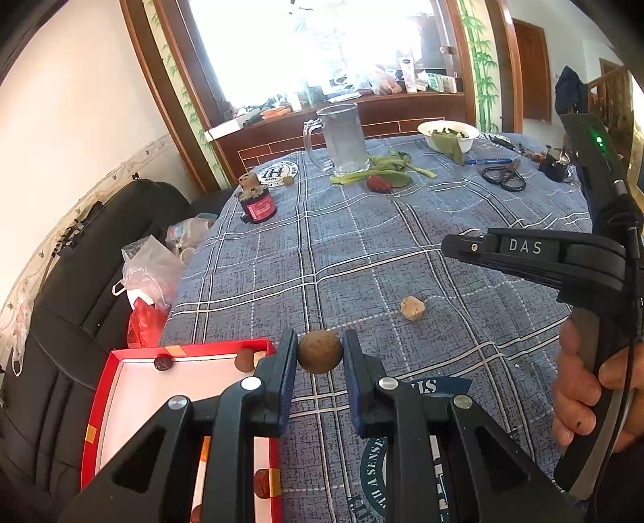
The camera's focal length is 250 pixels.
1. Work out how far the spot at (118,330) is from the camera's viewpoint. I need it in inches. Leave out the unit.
28.0
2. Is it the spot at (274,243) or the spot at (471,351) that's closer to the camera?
spot at (471,351)
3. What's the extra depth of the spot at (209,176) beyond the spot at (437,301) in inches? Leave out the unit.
44.5
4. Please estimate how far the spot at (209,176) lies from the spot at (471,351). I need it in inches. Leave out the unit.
62.4
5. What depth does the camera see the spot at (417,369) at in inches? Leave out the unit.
7.8
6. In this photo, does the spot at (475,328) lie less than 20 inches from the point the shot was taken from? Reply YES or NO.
YES
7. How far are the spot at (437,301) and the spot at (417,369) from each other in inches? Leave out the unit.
2.9
